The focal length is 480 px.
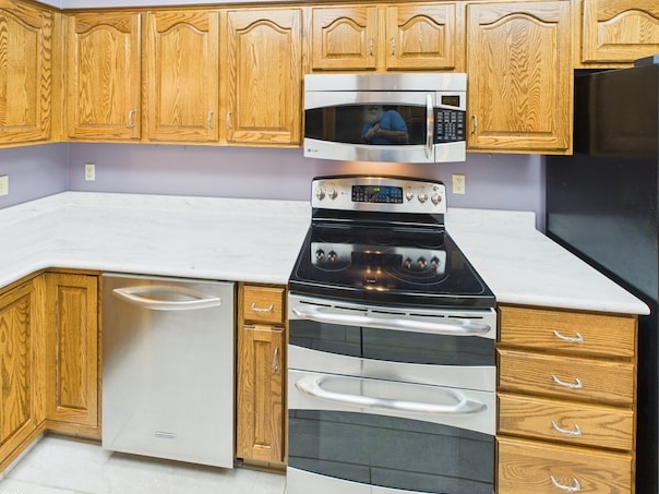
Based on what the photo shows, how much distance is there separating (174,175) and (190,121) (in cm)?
46

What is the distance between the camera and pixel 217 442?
1.85 meters

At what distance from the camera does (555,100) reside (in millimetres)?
2051

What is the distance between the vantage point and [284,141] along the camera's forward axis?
7.44ft

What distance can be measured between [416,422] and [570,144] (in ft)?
4.34

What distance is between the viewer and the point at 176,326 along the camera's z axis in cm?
182

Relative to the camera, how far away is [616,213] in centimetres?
171

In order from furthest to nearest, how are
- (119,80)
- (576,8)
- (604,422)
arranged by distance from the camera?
(119,80) > (576,8) > (604,422)

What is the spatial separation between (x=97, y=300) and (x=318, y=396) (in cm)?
96

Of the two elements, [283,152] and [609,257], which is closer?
[609,257]

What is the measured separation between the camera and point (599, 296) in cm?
156

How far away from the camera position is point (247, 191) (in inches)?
104

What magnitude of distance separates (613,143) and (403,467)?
137 centimetres

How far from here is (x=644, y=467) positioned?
157 cm

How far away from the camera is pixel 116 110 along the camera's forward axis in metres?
2.39

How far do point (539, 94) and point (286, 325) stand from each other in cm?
144

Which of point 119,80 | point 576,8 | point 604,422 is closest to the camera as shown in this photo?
point 604,422

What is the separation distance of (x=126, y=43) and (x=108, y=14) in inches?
6.4

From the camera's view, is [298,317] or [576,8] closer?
[298,317]

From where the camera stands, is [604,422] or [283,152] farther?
[283,152]

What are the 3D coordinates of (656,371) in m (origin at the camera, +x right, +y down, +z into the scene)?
(1.01, 0.39, 1.50)

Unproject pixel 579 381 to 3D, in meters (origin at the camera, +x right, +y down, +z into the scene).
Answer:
(0.82, 0.44, 1.58)

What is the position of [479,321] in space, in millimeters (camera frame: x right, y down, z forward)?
(487, 241, 1569)
